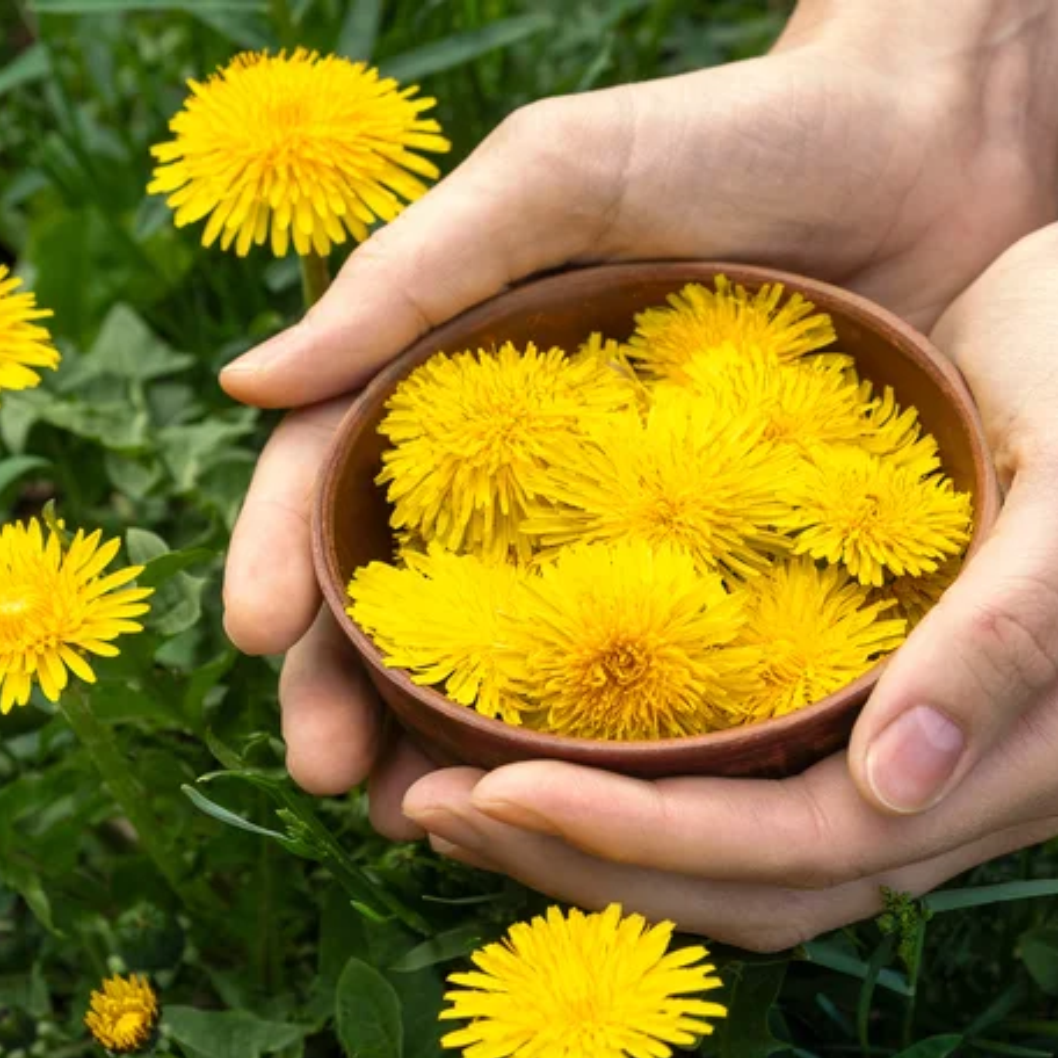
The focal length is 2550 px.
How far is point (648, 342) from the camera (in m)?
0.49
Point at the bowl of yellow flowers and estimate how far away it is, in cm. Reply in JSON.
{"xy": [648, 518], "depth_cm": 44.3}
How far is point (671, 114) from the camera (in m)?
0.51
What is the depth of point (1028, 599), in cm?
41.4
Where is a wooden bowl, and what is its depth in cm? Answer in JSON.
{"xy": [569, 328], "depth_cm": 49.6}
